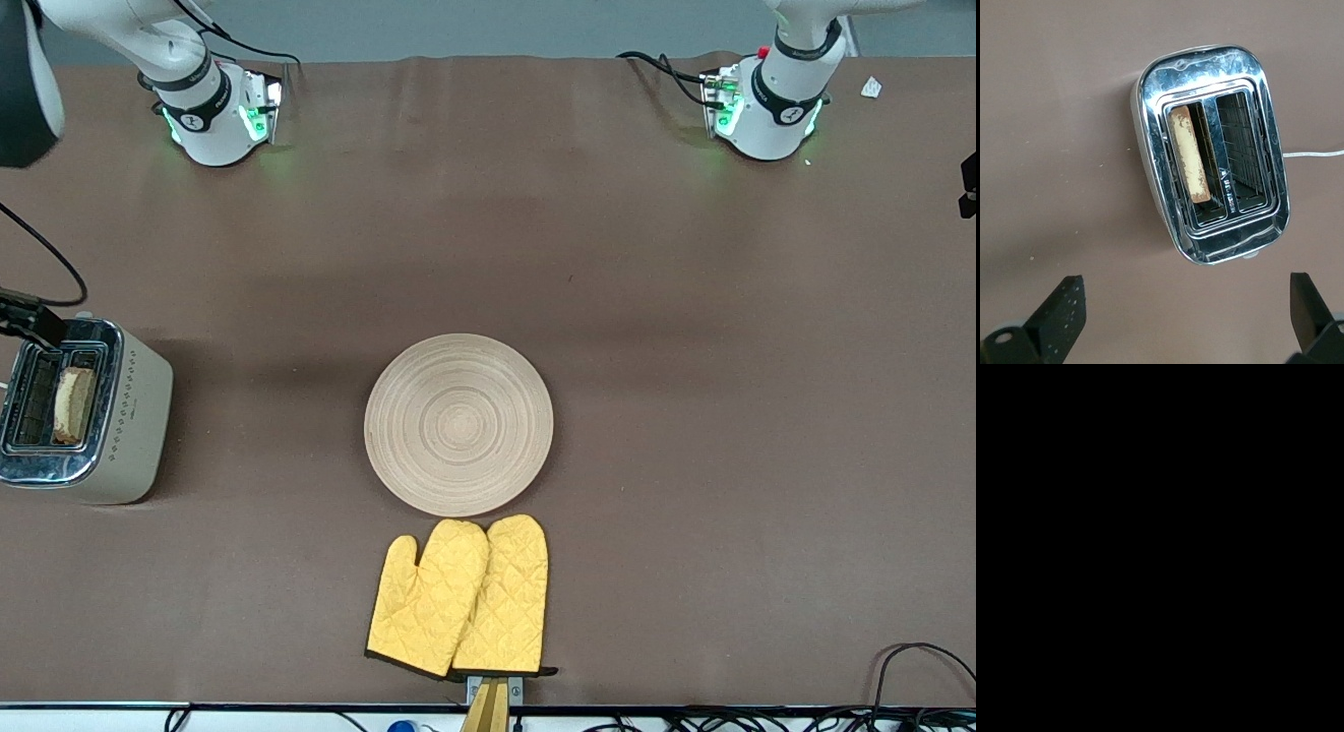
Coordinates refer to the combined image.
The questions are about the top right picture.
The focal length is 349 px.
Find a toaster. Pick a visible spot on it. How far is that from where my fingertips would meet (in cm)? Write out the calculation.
Where the fingertips would meet: pixel (1188, 279), depth ≈ 16.4 cm
Toaster: pixel (1213, 108), depth ≈ 38.7 cm
Forward = object depth - fingertip depth = 38.7 - 16.4 = 22.3 cm
Right of the fingertips ≈ 1.4 cm
Down from the fingertips ≈ -11.0 cm
Distance = √(forward² + right² + down²) = √(22.3² + 1.4² + (-11.0)²) = 24.9 cm
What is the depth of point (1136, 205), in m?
0.555
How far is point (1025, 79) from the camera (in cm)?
49.4
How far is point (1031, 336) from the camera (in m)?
0.111
